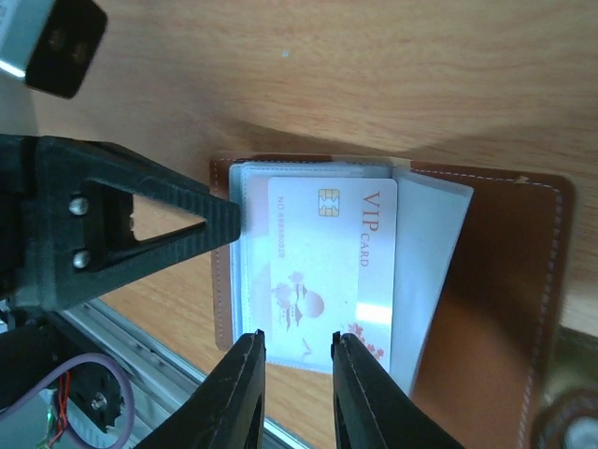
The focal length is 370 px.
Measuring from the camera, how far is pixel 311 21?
162mm

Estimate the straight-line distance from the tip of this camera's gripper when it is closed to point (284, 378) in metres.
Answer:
0.12

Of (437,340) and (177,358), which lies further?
(177,358)

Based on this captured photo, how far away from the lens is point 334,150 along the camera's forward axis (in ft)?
0.55

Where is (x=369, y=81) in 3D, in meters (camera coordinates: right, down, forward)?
(0.031, -0.058, 0.153)

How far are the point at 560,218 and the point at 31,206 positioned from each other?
0.615ft

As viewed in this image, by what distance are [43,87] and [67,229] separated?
0.195 feet

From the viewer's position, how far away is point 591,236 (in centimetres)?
12.1

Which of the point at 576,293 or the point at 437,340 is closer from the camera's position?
the point at 576,293

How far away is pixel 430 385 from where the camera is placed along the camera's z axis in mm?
160

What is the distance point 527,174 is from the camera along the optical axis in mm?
128

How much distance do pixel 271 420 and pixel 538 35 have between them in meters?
0.23

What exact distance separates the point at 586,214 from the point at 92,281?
0.590 ft

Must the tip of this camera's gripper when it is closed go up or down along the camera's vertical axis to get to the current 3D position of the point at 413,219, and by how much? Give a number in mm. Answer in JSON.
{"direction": "up", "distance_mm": 35}

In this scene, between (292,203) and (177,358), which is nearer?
(292,203)

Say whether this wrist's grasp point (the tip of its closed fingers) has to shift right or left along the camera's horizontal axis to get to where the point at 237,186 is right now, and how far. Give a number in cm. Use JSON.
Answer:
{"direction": "left", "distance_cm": 2.8}

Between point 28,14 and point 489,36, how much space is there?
16.4 centimetres

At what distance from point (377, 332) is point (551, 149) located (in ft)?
0.31

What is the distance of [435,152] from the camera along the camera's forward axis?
0.14 metres

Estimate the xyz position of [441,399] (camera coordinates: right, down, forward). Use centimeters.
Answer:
(6.3, 7.7, 15.8)

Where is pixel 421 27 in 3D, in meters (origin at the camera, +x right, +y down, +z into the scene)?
(0.048, -0.074, 0.138)

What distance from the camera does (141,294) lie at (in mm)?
271

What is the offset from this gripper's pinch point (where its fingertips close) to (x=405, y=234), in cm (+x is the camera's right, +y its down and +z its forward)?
(4.2, -2.9, 4.7)

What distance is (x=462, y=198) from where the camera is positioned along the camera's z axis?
12.9 centimetres

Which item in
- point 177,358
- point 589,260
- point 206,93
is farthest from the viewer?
point 177,358

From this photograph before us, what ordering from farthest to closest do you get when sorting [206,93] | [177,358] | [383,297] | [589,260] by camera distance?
[177,358] > [206,93] > [383,297] > [589,260]

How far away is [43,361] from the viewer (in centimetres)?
32.2
